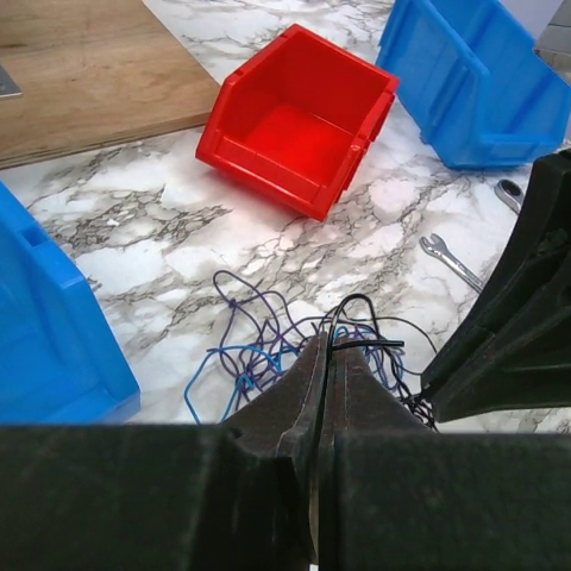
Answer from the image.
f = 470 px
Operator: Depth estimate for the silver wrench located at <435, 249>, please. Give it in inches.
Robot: 17.7 in
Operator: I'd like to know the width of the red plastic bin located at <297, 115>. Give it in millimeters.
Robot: 124 mm
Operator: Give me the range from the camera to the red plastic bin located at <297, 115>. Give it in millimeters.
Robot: 495 mm
